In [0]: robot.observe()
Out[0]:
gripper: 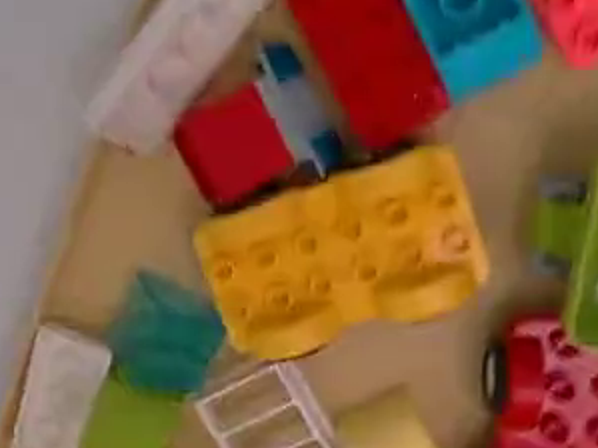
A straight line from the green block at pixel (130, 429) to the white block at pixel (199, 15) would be 160 millimetres long.
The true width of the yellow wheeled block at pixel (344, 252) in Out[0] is 52 millimetres.
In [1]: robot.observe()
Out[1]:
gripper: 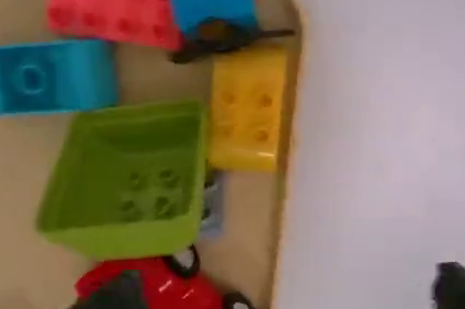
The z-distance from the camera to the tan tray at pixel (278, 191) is 218 millimetres.
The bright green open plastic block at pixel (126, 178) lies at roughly 190 millimetres from the camera.
